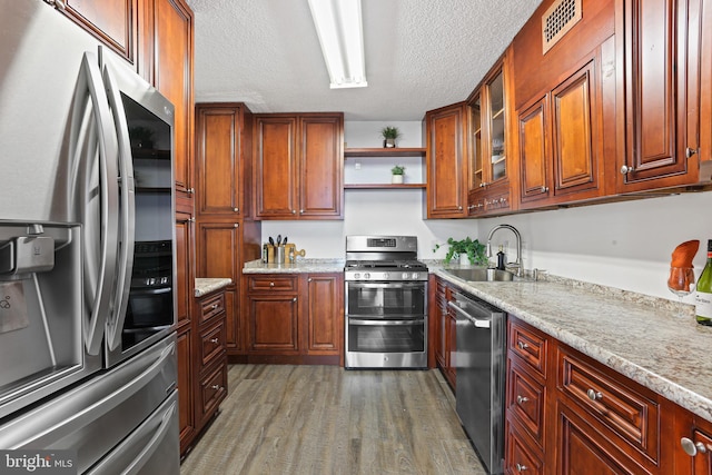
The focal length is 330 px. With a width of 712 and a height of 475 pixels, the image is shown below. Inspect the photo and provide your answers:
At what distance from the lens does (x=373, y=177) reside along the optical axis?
373 cm

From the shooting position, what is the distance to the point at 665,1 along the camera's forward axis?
1031 millimetres

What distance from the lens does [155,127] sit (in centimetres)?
118

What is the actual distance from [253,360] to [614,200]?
3118 millimetres

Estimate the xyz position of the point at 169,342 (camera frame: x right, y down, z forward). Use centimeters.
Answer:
(-75, 42, 133)

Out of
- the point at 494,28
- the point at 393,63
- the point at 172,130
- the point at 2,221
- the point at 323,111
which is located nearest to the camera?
the point at 2,221

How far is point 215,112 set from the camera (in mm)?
3123

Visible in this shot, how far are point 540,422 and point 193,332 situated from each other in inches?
68.7

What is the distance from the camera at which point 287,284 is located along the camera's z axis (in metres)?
3.18

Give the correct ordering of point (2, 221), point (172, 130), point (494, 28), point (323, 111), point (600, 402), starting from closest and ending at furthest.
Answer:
point (2, 221), point (600, 402), point (172, 130), point (494, 28), point (323, 111)

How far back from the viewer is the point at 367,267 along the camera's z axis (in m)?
3.19

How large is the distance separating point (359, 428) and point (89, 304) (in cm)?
181

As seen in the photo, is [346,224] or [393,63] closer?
[393,63]

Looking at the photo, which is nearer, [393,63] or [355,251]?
[393,63]

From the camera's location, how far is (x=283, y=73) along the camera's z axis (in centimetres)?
258

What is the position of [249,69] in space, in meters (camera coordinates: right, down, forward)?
(-0.81, -1.29, 2.51)

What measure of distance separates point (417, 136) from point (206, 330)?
2960mm

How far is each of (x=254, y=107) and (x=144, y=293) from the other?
8.63ft

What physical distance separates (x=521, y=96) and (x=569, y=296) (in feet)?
3.99

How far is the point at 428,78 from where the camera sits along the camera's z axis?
2.65 metres

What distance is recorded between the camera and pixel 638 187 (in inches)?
46.2

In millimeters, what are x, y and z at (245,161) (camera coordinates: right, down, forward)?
(-1083, -740, 3203)

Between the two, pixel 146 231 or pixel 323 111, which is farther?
pixel 323 111
